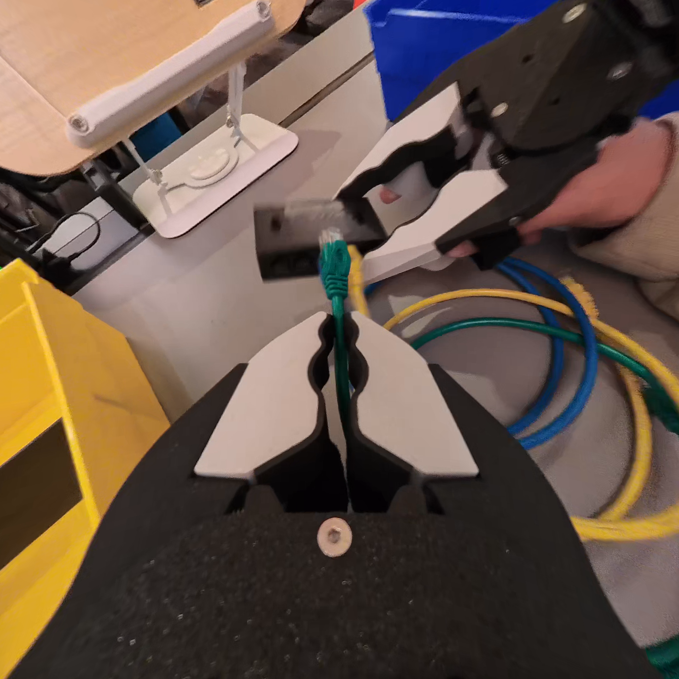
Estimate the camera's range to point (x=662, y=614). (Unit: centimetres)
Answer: 13.8cm
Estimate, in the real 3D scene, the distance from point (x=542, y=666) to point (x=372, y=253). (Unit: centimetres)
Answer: 17.1cm
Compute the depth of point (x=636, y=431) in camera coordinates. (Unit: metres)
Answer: 0.164m
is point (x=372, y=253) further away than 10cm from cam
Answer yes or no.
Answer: yes
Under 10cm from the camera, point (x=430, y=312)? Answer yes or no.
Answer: no
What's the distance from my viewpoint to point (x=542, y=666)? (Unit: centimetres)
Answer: 3.7cm
